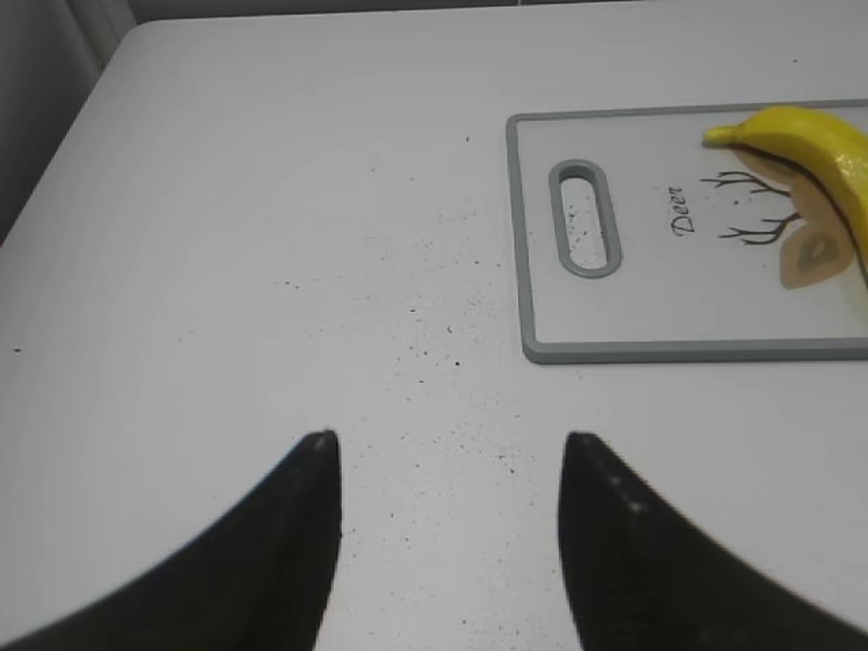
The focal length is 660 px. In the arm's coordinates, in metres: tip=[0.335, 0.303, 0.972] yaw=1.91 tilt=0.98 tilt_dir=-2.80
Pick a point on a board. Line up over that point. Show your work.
Board: pixel (651, 350)
Going straight down, the gripper lands: below the picture
Offset right in the picture ≈ 0.118 m
Offset up in the picture ≈ 0.161 m
Picture right, in the arm's axes = (cos(yaw), sin(yaw)) = (cos(1.91), sin(1.91)) = (-0.333, 0.943)
Picture up, in the arm's axes = (-sin(yaw), cos(yaw)) = (-0.943, -0.333)
Move = offset right × picture right + offset up × picture up = 0.118 × (-0.333, 0.943) + 0.161 × (-0.943, -0.333) = (-0.191, 0.058) m
New position = tip + move = (0.335, 0.303) + (-0.191, 0.058) = (0.144, 0.361) m
Distance to move = √((-0.191)² + 0.058²) = 0.200 m
Lined up to begin with (within 0.02 m)? 0.200 ≥ 0.02, so no
